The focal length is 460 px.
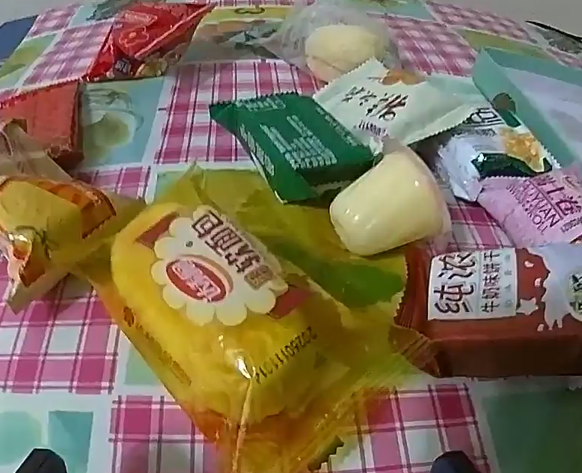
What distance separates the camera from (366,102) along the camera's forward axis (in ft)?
0.749

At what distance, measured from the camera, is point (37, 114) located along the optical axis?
0.805ft

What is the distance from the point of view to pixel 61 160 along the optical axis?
21.3cm

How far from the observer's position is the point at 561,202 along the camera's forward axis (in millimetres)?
172

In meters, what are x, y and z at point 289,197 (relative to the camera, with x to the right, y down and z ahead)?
(0.000, -0.017, 0.199)

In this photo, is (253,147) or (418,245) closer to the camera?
(418,245)

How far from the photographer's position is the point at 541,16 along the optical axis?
49.1cm

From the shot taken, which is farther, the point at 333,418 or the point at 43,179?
the point at 43,179

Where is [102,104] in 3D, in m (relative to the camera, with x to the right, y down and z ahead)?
(-0.118, -0.090, 0.272)

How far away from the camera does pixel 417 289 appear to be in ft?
0.508

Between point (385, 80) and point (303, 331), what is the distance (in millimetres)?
172

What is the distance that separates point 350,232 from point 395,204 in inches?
0.80

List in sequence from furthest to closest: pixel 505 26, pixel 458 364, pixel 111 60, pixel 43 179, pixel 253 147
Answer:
pixel 505 26
pixel 111 60
pixel 253 147
pixel 43 179
pixel 458 364

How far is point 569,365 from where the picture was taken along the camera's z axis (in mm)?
120

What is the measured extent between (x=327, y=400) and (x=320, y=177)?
0.098 m

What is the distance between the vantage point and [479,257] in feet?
0.503

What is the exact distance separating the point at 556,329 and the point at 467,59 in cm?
30.2

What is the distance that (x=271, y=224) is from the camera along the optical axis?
0.648 feet

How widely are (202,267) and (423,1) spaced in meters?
0.476

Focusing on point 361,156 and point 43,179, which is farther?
point 361,156

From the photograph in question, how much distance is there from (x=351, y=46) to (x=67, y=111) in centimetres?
17.4

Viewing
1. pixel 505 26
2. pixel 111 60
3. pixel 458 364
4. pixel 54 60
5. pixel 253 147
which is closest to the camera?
pixel 458 364

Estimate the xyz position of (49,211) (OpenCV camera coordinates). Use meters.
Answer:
(-0.088, -0.012, 0.153)
